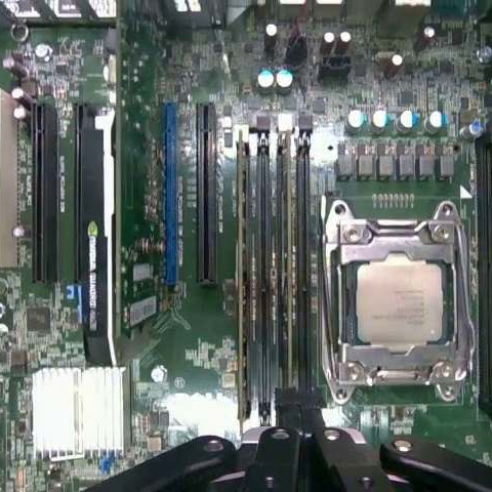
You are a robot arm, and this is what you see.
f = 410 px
Q: I need the width of the silver heatsink.
A: approximately 4.3 cm
Q: Taking depth into account, what's the distance between the silver heatsink at (80, 411) and the motherboard at (193, 350)?
A: approximately 6.1 cm
